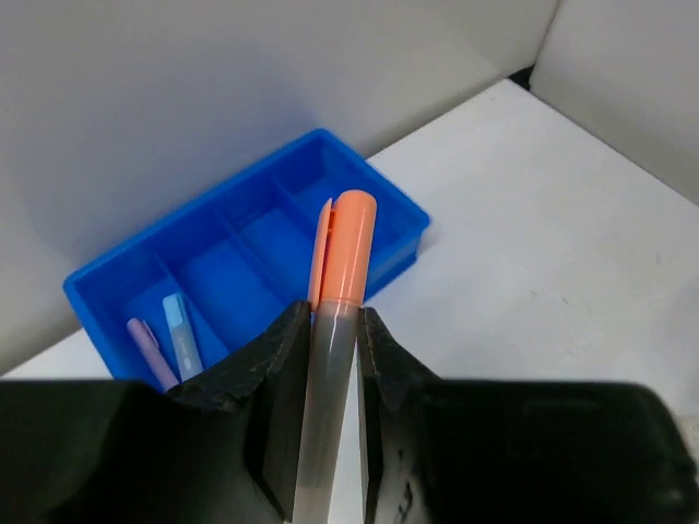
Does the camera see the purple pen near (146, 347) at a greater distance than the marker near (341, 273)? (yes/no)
yes

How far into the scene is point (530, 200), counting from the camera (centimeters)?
About 59.4 cm from the camera.

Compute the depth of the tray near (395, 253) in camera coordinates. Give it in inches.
Somewhere near 18.0 in.

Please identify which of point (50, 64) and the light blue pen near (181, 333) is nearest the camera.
That would be point (50, 64).

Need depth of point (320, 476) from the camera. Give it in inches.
It's roughly 4.8 in from the lens.

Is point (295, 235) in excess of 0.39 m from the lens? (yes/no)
yes

